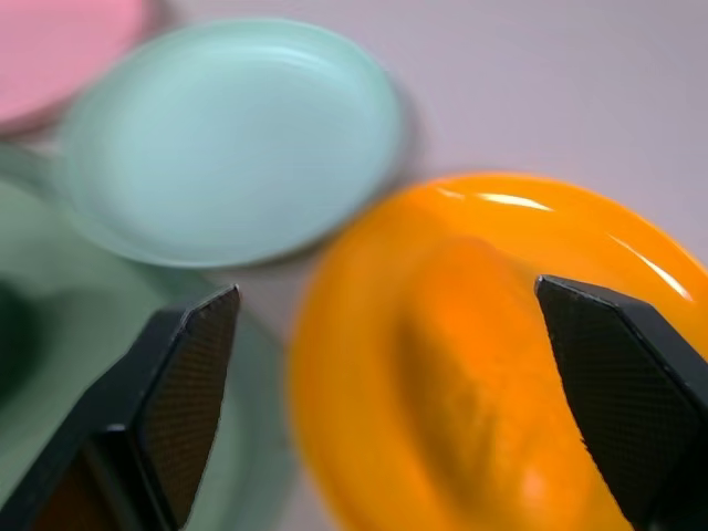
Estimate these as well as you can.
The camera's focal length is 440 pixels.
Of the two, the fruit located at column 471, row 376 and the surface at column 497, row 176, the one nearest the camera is the fruit located at column 471, row 376.
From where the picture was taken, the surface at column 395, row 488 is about 164 millimetres away.
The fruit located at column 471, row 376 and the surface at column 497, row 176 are 106 millimetres apart.
